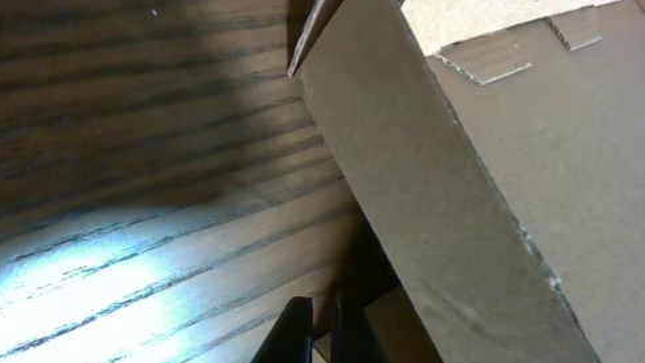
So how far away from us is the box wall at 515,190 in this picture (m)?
Around 0.117m.
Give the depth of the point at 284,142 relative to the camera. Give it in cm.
About 11.0cm from the camera.
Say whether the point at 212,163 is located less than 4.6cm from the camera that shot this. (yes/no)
no
